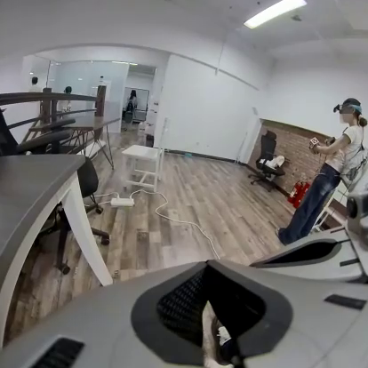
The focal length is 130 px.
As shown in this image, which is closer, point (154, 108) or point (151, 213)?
point (151, 213)

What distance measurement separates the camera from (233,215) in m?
1.457

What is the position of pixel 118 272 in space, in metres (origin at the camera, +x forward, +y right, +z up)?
(0.710, -0.423, -0.536)

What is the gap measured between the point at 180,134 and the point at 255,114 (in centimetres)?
206.3

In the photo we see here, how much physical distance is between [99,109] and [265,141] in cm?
332.6

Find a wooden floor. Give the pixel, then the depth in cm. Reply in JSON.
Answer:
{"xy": [174, 230], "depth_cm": 111.5}

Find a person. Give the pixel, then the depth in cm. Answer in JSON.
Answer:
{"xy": [325, 185], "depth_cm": 79.4}

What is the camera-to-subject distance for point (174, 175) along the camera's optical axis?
2.111 m

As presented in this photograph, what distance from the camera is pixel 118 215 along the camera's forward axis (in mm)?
1150

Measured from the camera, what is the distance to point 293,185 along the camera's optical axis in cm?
216.6

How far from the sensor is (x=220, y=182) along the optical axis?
2223mm

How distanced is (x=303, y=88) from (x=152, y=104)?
3683 mm

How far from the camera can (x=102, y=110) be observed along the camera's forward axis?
7.790 feet

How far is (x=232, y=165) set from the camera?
3.372 m

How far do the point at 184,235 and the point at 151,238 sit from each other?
27.4cm

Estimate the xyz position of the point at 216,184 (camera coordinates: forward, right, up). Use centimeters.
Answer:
(212.5, 52.2, -0.3)

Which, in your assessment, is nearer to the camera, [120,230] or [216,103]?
[120,230]

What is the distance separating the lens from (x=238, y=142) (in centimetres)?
336.5

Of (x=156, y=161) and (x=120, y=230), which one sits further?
(x=156, y=161)
